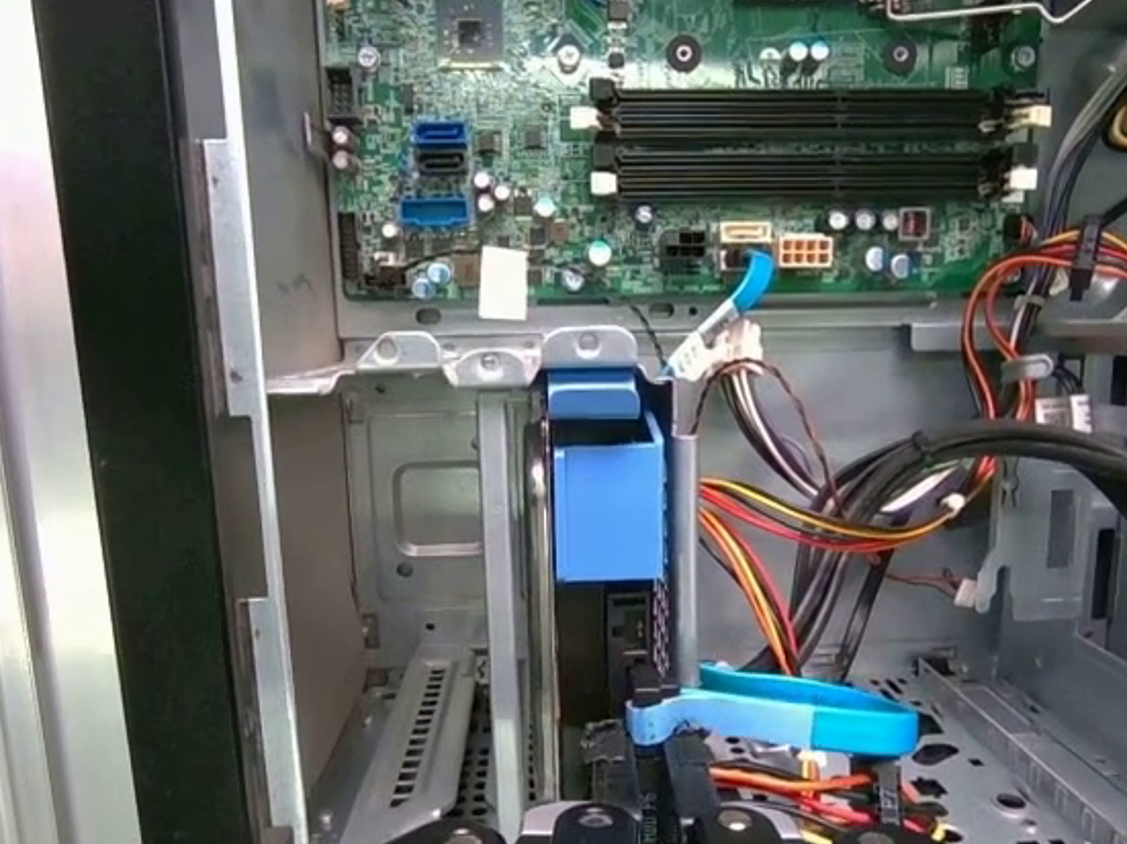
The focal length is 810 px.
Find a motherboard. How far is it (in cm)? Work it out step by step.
Location: (626, 129)
Endpoints: (328, 134), (1027, 134)
Size in pixels = 1027 - 328 = 699 px
Real size ≈ 24.2 cm
Distance = focal length · real size / size in pixels = 810 · 24.2 / 699 = 28.0 cm
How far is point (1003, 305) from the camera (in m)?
0.294
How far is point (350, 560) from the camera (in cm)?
30.4
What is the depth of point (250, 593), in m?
0.143
